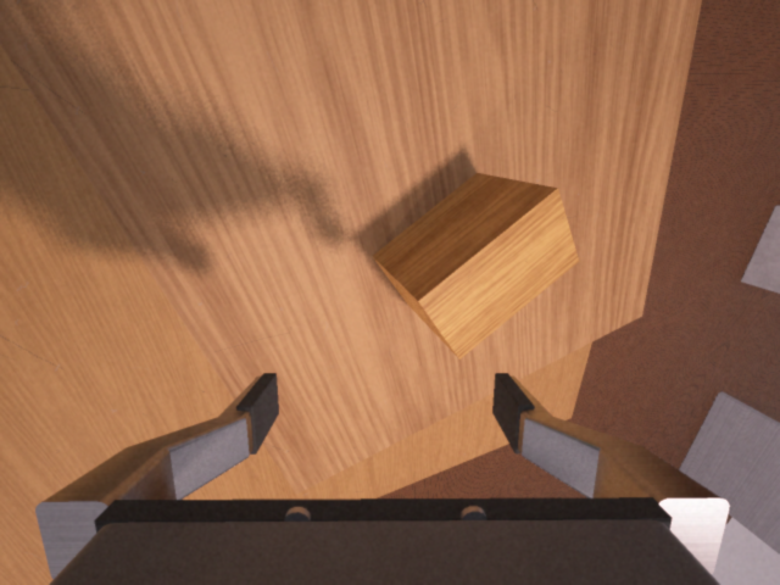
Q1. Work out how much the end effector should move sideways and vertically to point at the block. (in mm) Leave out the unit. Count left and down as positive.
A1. [-52, -48]

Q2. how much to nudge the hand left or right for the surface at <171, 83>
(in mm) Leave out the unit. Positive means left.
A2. 107

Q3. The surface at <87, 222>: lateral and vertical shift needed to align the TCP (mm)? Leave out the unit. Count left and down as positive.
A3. [158, -68]

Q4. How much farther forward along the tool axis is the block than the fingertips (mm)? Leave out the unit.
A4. 61

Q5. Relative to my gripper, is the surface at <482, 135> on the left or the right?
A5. right

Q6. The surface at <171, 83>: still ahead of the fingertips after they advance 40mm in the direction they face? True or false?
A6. True.

